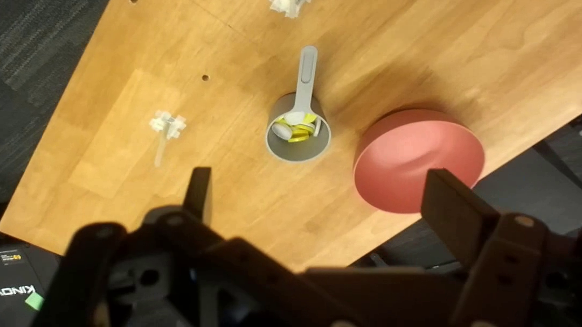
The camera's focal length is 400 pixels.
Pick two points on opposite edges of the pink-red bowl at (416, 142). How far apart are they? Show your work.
True size ≈ 16.3 cm
Opposite edges: (355, 186), (470, 131)
Size in pixels = sqrt((470 - 355)^2 + (186 - 131)^2) = 127 px
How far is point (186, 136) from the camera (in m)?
0.601
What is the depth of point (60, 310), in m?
0.081
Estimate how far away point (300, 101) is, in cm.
48.4
